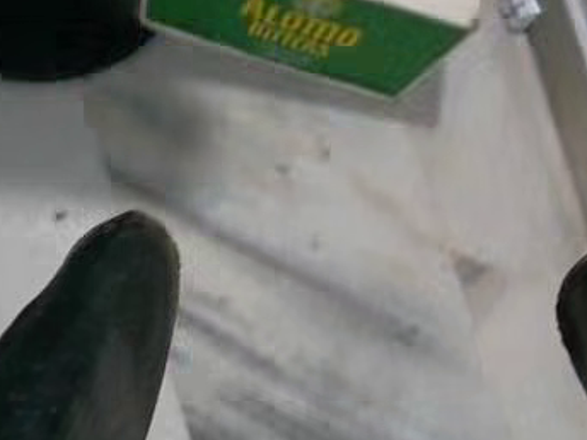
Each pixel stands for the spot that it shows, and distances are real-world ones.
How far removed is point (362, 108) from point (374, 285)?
7.65 inches

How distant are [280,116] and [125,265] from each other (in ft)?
2.177

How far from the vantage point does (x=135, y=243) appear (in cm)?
9.1

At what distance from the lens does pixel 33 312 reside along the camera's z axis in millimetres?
73

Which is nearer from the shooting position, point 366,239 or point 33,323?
point 33,323

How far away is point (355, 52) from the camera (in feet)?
2.215

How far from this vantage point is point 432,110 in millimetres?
777

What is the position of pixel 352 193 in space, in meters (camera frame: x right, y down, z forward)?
(0.063, -0.027, 0.740)

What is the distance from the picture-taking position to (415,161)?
0.762 m

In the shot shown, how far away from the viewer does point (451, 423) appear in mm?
714

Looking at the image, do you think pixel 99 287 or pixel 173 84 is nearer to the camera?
pixel 99 287

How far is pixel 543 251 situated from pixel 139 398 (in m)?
0.752

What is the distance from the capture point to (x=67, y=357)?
67mm

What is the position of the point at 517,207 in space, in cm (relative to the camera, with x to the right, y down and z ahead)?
(25.5, -1.4, 77.5)

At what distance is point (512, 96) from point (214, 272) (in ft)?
1.316

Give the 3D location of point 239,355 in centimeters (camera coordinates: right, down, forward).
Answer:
(-5.3, 13.6, 68.6)

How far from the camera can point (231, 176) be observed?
0.717m

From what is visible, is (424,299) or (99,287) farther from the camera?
(424,299)

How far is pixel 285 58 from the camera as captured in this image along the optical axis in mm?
714

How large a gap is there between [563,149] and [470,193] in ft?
0.427

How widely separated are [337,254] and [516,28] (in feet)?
1.137
